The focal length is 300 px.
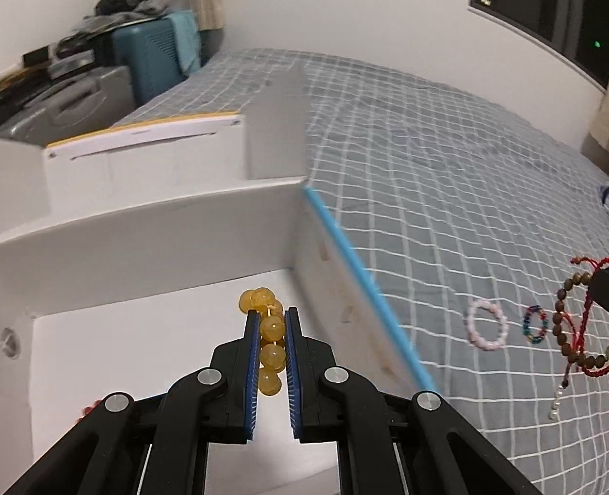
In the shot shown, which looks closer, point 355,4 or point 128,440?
point 128,440

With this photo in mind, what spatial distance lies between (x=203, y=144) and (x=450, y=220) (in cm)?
42.8

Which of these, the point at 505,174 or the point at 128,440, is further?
the point at 505,174

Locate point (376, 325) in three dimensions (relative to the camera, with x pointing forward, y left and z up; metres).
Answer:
(0.194, -0.050, -0.053)

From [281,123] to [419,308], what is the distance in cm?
26.2

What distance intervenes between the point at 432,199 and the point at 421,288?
0.763 feet

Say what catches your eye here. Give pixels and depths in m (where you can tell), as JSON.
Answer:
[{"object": "open box", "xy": [157, 232], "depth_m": 0.239}, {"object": "yellow bead bracelet", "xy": [266, 343]}]

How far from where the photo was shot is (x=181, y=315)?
0.284 m

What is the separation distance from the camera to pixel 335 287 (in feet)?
0.812

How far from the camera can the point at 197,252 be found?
275 mm

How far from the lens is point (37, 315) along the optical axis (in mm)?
233

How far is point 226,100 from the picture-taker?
28.55 inches

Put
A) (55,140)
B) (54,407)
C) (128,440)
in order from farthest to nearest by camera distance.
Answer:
(55,140) → (54,407) → (128,440)

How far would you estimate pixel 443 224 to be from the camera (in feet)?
1.491

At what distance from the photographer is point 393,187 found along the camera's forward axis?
51.6 cm

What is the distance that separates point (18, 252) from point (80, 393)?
148 mm

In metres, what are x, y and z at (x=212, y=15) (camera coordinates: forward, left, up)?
(0.825, 0.312, 0.872)

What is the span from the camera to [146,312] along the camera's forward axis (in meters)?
0.277
